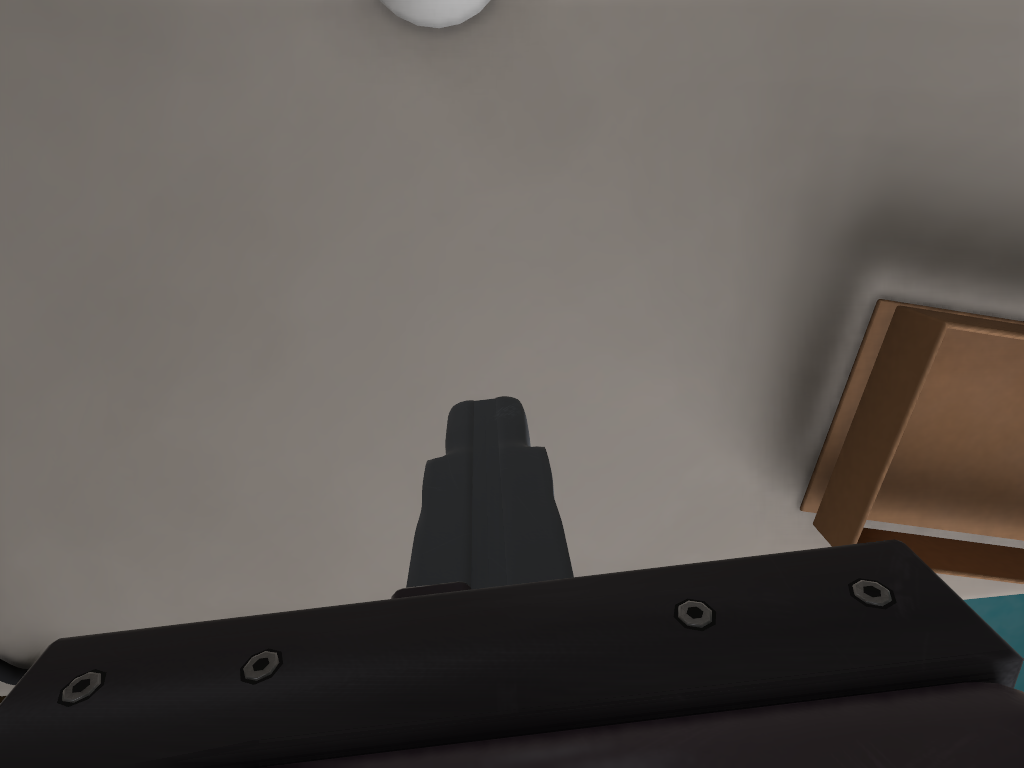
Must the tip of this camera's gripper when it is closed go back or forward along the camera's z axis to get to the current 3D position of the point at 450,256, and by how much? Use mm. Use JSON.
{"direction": "forward", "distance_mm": 134}

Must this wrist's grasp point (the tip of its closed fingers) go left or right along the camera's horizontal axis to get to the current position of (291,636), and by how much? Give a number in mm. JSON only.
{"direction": "left", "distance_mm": 20}

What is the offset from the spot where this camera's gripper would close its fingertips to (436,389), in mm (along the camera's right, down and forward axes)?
(-35, -10, 159)

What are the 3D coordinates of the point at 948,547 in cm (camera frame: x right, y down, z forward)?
(24.7, 9.2, 32.9)

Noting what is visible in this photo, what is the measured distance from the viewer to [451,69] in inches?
10.56

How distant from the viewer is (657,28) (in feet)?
0.865

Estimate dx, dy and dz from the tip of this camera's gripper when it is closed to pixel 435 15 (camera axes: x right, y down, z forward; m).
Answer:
(-0.026, -0.168, 0.083)

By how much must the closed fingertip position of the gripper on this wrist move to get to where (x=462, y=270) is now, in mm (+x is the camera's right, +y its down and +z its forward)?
(-19, -71, 137)

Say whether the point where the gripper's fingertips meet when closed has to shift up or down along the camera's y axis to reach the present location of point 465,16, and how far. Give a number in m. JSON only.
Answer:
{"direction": "up", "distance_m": 0.174}

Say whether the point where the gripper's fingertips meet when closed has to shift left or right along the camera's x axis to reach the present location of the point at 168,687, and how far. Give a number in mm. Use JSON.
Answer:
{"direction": "left", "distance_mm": 32}

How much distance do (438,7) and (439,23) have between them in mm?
13

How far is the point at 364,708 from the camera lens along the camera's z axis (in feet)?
0.200

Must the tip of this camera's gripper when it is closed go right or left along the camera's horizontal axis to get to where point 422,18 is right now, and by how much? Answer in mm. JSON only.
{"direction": "left", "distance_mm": 32}

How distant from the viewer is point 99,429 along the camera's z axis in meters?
0.328

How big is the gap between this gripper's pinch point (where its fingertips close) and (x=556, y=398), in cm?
16.4

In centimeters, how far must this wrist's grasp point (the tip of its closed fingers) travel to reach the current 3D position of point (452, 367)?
15.8

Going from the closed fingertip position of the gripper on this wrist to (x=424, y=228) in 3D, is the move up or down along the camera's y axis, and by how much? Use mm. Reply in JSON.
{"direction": "up", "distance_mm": 91}

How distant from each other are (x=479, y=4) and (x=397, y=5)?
0.114 ft

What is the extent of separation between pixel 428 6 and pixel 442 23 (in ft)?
0.050

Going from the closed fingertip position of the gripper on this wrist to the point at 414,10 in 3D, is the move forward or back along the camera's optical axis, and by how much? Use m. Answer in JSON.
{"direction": "forward", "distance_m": 0.081}
